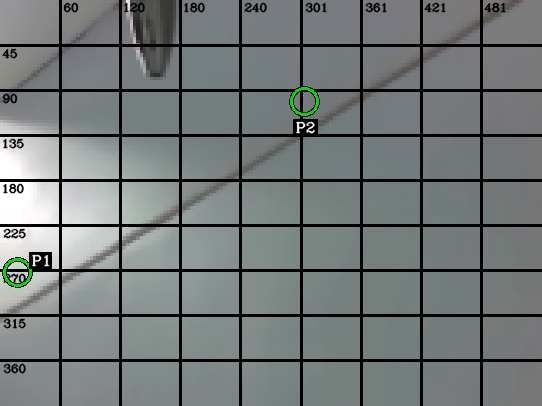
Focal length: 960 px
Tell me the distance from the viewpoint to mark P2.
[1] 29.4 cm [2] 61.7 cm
[2] 61.7 cm

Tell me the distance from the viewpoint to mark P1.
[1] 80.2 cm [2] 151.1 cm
[1] 80.2 cm

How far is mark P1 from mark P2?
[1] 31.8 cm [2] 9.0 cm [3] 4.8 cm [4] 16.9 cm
[1] 31.8 cm

